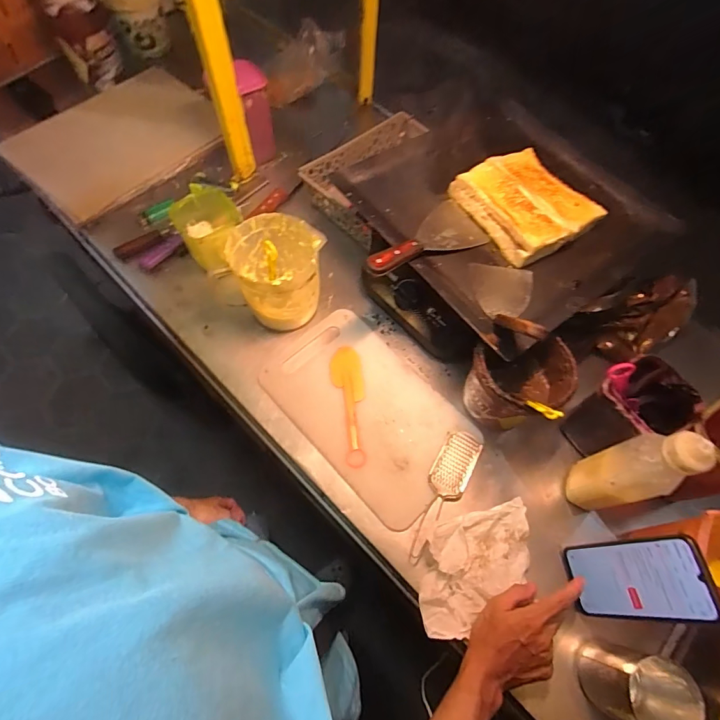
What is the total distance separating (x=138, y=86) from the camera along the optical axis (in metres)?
0.949

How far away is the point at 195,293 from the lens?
0.728 meters

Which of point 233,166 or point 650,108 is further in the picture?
point 650,108

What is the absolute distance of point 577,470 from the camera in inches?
22.72

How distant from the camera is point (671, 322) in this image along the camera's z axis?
697 millimetres

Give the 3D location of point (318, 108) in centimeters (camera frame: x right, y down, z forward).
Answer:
(-9.5, -58.1, 95.6)

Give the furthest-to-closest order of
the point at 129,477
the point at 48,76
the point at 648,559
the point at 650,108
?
the point at 650,108 > the point at 48,76 > the point at 648,559 > the point at 129,477

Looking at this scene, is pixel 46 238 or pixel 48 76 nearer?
pixel 48 76

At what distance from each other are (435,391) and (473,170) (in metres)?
0.345

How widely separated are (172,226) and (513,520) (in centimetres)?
75.6

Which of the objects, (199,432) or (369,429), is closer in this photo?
(369,429)

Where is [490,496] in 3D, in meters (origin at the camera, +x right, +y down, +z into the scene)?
(0.185, 0.193, 0.585)

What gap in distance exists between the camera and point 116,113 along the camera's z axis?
0.914 meters

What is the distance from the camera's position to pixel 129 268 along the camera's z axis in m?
0.733

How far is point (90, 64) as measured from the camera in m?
0.924

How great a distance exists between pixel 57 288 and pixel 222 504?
146.8cm

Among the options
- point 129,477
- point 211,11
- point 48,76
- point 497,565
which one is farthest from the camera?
point 48,76

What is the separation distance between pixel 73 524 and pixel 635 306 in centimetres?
77.1

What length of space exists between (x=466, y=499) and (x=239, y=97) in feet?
2.547

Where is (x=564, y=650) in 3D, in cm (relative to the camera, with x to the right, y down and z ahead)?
(25.7, 36.6, 52.0)

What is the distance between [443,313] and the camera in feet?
2.089

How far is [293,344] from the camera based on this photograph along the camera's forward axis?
2.222 feet

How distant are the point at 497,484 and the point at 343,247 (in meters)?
0.488
